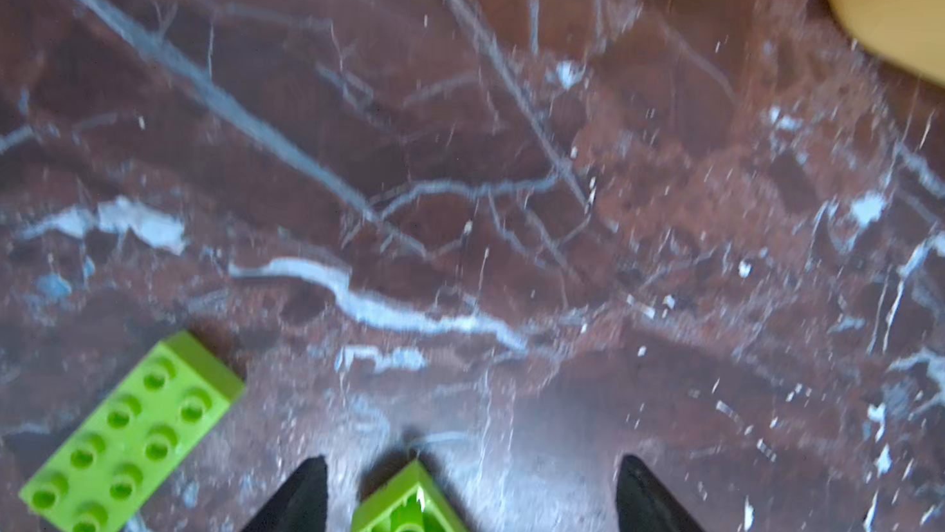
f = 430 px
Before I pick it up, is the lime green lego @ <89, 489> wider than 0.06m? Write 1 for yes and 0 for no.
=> 0
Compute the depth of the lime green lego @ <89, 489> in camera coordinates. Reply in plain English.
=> It's roughly 0.148m from the lens.
